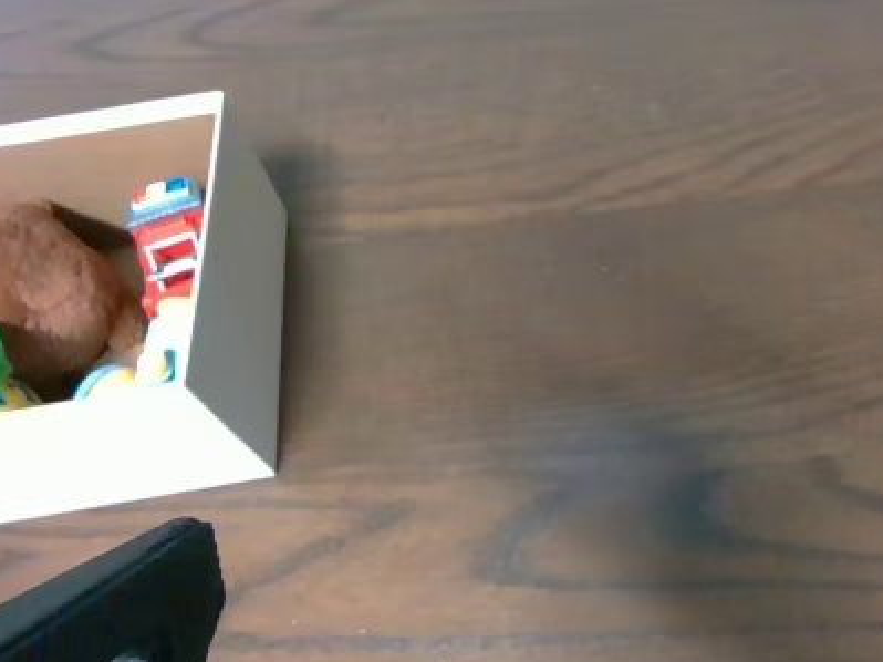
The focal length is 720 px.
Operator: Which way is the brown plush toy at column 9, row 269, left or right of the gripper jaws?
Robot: left
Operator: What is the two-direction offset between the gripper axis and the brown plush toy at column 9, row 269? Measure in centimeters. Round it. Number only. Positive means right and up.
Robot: [-27, -5]
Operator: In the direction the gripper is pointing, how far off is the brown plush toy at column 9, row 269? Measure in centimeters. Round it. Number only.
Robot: 26
